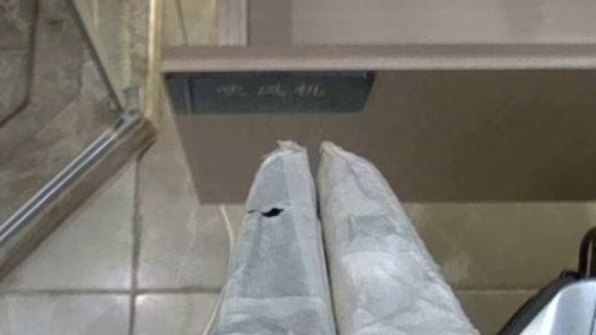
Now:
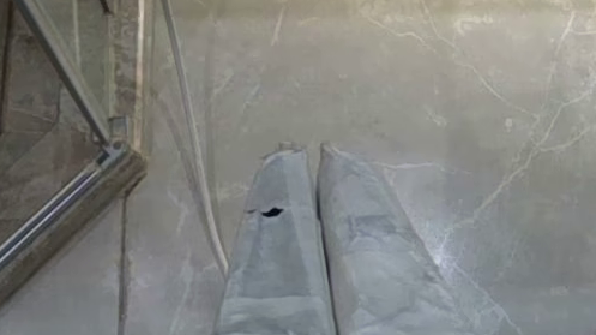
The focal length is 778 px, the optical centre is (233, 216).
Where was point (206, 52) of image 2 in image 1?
[209, 34]
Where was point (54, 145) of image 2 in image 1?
[76, 113]
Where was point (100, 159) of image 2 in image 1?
[116, 124]
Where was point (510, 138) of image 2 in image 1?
hidden
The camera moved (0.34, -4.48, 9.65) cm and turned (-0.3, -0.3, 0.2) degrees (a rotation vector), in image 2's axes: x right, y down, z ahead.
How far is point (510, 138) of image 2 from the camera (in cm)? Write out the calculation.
In image 1: hidden, so can't triangulate
Depth by eye ≈ 72.4 cm
